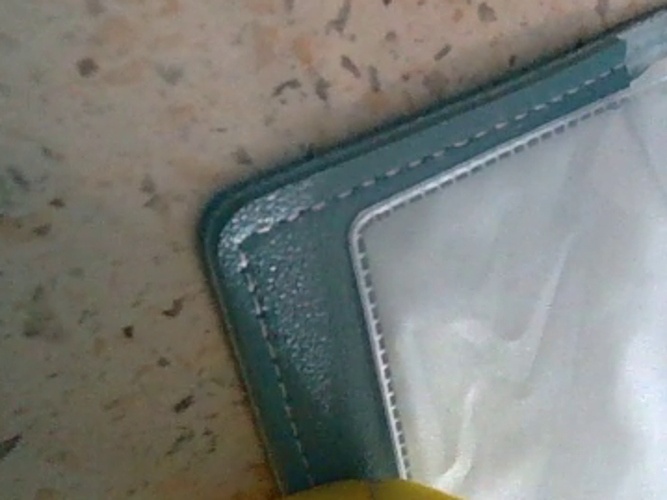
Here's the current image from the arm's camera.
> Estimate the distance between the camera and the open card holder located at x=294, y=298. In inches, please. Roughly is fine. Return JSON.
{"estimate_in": 3}
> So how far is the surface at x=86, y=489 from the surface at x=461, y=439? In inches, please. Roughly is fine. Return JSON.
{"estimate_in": 2}
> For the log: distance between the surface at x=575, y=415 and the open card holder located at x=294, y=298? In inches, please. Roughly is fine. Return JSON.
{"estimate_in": 2}
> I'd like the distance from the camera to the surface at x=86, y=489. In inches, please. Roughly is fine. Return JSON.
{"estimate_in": 3}
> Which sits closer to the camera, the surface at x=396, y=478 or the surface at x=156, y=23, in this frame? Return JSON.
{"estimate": "surface at x=156, y=23"}
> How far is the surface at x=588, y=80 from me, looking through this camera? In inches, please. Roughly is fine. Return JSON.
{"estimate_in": 4}
